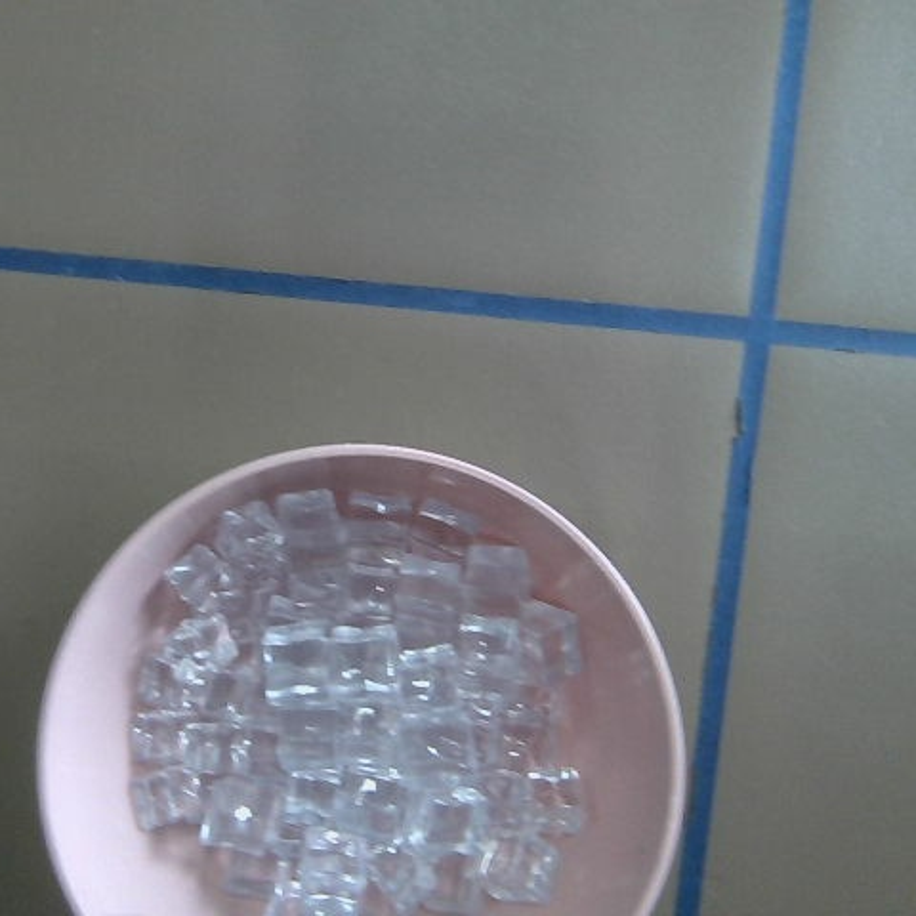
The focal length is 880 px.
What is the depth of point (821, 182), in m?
0.36
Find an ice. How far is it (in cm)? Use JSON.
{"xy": [168, 792], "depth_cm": 32.6}
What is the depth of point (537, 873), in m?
0.32
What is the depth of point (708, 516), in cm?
36.4
